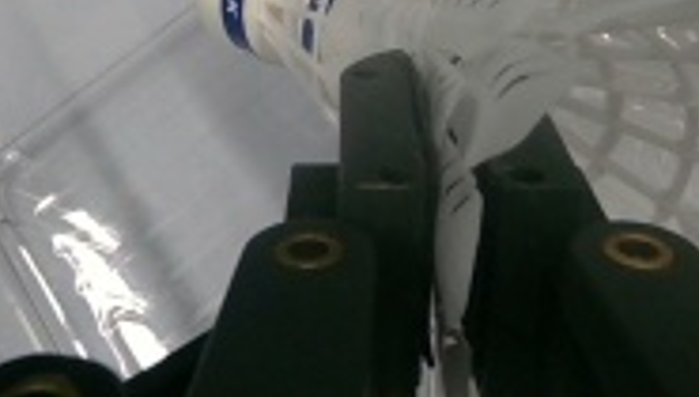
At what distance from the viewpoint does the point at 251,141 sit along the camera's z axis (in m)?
0.181

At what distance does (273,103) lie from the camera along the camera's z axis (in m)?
0.183

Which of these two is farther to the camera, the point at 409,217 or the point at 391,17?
the point at 391,17

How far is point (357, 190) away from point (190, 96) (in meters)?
0.115

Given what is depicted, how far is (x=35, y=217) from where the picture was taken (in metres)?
0.188

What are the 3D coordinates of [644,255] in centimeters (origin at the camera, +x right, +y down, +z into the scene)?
(2.6, 0.5, 7.2)

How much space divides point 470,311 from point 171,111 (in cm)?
12.0

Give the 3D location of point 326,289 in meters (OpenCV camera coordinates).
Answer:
(-0.002, 0.007, 0.068)

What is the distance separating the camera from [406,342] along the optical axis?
0.270 feet

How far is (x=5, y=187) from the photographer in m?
0.191

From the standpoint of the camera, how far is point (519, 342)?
0.082 metres

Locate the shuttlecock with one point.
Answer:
(545, 5)

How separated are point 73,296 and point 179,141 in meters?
0.040

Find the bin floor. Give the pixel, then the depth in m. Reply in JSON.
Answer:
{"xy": [145, 179], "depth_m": 0.184}

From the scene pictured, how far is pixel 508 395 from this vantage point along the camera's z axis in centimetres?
8.3

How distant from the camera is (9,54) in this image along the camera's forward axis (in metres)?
0.201

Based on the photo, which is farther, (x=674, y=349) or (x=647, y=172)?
(x=647, y=172)
